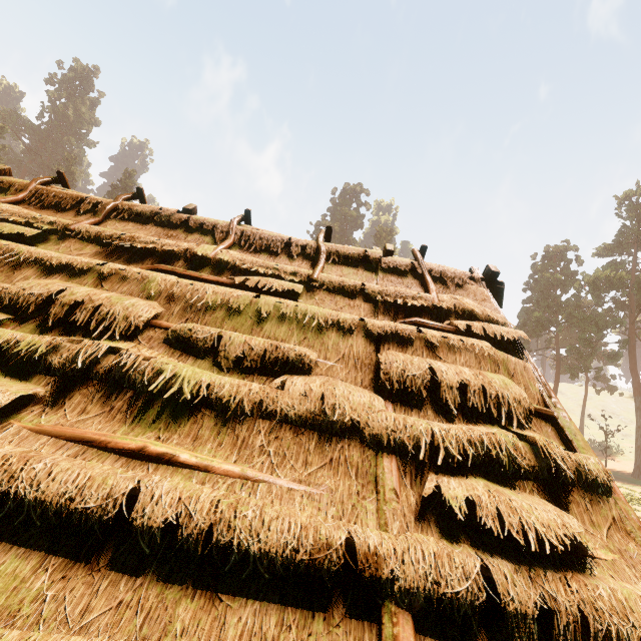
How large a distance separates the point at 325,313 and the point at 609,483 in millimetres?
3288

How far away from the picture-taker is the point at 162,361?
3.10 meters

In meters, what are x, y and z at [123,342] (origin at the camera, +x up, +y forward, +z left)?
(-0.23, 3.42, 2.10)

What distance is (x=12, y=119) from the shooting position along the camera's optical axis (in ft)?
190

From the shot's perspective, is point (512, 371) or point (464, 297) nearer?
point (512, 371)

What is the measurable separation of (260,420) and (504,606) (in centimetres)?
212

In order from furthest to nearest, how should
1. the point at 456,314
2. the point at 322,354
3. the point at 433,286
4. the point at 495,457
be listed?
the point at 433,286
the point at 456,314
the point at 322,354
the point at 495,457

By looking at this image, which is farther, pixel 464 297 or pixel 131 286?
pixel 464 297

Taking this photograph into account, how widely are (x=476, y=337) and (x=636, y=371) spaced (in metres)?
47.6

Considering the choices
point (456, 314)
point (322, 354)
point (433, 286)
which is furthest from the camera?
point (433, 286)

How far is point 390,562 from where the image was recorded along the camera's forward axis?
200 centimetres

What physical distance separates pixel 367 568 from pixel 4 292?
4.49 meters

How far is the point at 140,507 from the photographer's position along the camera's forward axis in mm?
2014

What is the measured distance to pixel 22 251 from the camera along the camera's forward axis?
168 inches

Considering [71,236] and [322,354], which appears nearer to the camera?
[322,354]

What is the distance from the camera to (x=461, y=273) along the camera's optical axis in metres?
6.05

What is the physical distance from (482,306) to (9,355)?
6.02 m

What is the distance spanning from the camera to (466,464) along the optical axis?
2852mm

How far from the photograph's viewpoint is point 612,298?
40.5 meters

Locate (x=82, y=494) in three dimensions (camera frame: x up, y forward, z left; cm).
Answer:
(-110, 203, 150)

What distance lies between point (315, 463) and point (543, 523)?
66.3 inches

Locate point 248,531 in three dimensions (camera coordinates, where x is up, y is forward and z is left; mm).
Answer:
(-1319, 2006, 448)

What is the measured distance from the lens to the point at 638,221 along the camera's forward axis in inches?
1597
